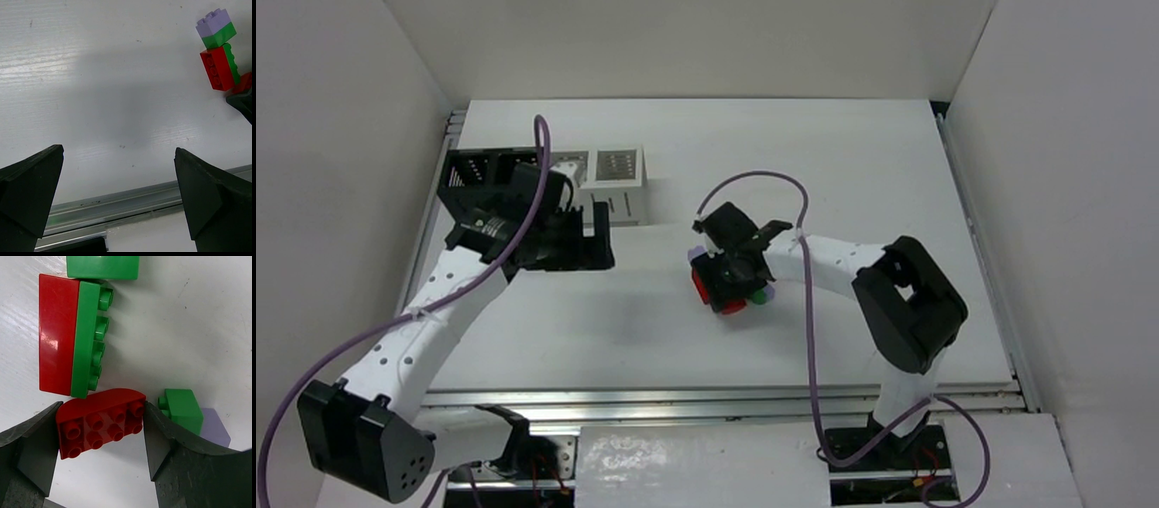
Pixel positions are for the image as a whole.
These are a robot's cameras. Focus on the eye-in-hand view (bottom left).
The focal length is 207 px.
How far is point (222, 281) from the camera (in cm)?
11.2
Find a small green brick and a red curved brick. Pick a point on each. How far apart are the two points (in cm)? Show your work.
Small green brick: pixel (180, 410), depth: about 12.6 cm
Red curved brick: pixel (100, 423), depth: about 12.1 cm
Difference across the image: about 4.9 cm
Depth difference = 12.6 - 12.1 = 0.5 cm
Total distance = sqrt(difference across the image^2 + depth difference^2) = sqrt(4.9^2 + 0.5^2) = 4.9 cm
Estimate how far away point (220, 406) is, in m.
0.149
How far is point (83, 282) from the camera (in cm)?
9.2
